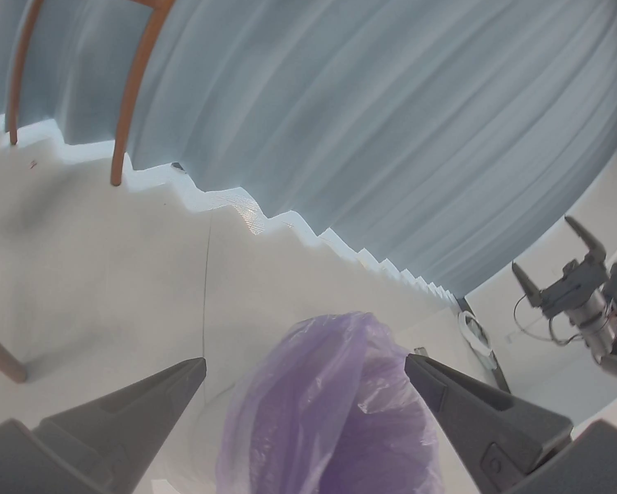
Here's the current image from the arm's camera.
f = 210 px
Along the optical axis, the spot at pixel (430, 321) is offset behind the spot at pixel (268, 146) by 0.476 meters.
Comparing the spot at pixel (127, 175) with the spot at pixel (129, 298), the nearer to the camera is the spot at pixel (129, 298).
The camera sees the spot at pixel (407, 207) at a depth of 0.749 meters.
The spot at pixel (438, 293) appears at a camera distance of 1.539 meters.
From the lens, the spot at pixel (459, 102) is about 0.456 meters away.
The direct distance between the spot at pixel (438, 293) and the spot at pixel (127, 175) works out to 1.961 meters.
